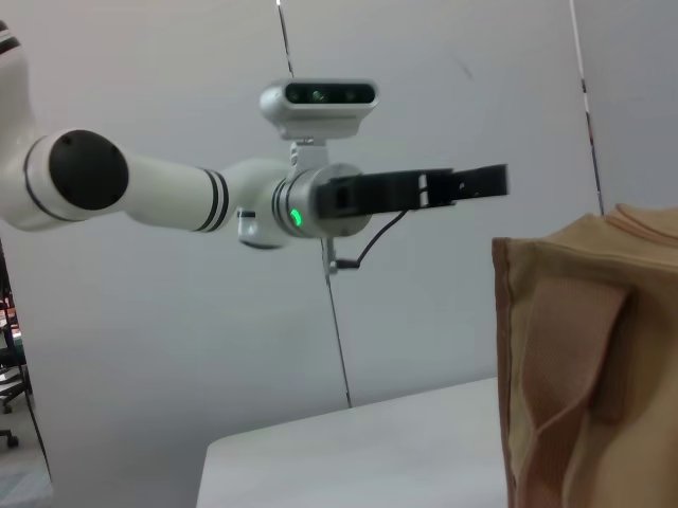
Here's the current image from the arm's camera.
Give the depth of point (640, 52) relative to the camera.
=> Looks like 85.2 cm.
depth of point (371, 144)
=> 87.6 cm.
Camera distance of point (260, 451)?
=> That's 75.5 cm.
Depth of point (545, 110) from the viewer?
=> Roughly 91.2 cm.
Please determine how far apart point (260, 451) and point (547, 209) are.
=> approx 51.4 cm
Is point (546, 164) nearer to the point the photo was taken from than point (580, 285)? Write 1 for yes and 0 for no.
=> 0
Please tell me the depth of point (547, 209) as seen from the camera.
=> Estimated at 91.9 cm.
What distance separates point (545, 110) from point (546, 164)?
=> That's roughly 7.6 cm.
